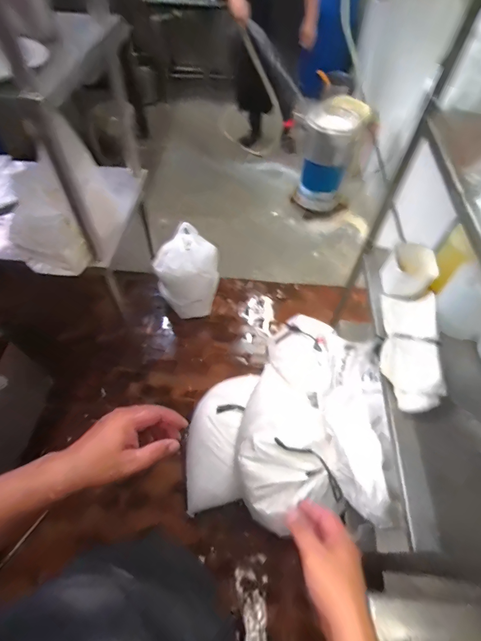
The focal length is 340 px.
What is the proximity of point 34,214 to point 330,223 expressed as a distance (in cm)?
191.1

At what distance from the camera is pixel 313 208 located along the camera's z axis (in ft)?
7.807

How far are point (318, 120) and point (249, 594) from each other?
2.171 m

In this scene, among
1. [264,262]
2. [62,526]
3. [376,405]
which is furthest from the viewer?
[264,262]

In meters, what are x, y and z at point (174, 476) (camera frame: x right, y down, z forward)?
(-0.249, 0.587, 1.284)

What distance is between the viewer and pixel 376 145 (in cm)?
236.8

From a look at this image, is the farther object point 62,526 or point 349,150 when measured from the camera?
point 349,150

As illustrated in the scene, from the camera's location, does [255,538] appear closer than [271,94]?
Yes

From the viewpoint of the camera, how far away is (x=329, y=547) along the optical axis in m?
0.383

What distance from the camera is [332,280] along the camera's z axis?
237.4 centimetres

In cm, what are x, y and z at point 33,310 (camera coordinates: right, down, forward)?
(-70.0, -3.4, 115.5)

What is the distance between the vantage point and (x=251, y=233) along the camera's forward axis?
2.484 metres

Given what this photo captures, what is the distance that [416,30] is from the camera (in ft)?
6.119

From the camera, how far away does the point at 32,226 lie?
877mm

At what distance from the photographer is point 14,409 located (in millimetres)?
1153

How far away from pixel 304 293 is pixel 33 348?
1.288 meters

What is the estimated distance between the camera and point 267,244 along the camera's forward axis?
8.181ft

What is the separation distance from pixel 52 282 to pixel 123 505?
805 mm

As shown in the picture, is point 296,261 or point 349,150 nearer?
point 349,150

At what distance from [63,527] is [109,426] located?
100.4 cm

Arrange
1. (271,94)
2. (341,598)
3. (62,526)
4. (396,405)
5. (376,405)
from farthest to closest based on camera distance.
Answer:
(271,94), (62,526), (376,405), (396,405), (341,598)

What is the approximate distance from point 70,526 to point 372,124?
270.3cm

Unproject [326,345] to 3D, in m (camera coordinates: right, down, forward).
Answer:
(0.325, 0.097, 1.295)
